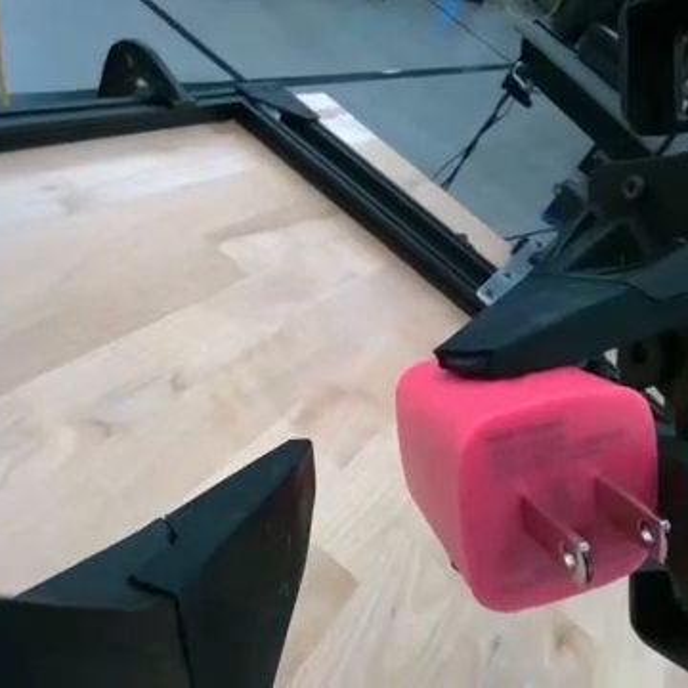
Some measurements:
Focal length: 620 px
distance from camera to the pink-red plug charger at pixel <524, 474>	0.096 m
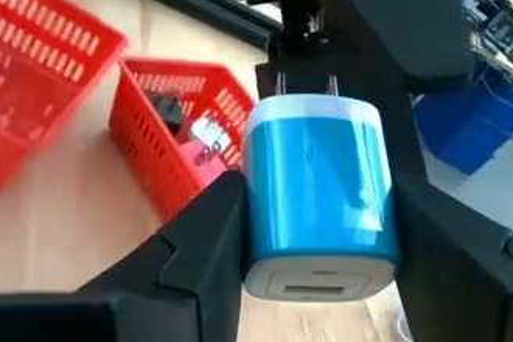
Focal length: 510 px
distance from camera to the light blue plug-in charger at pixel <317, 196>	0.089 m
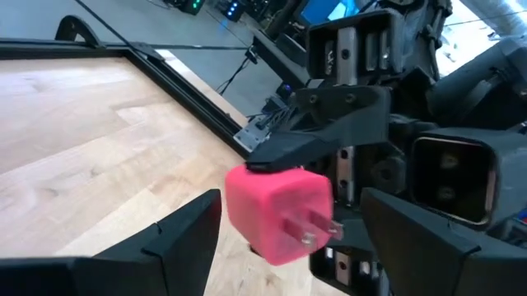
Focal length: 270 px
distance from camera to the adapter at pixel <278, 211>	0.105 m
